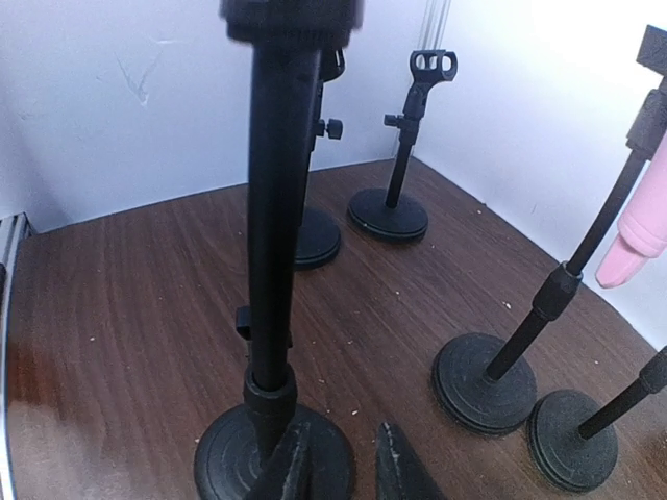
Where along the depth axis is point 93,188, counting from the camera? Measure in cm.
42.5 centimeters
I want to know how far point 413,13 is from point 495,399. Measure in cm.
63.3 centimeters
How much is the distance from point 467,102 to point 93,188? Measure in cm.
64.5 centimeters
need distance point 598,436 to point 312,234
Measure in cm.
37.9 centimeters
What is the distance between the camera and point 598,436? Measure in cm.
23.7 centimeters
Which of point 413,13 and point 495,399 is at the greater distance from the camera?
point 413,13
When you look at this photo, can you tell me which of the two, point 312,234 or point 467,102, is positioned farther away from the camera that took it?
point 467,102
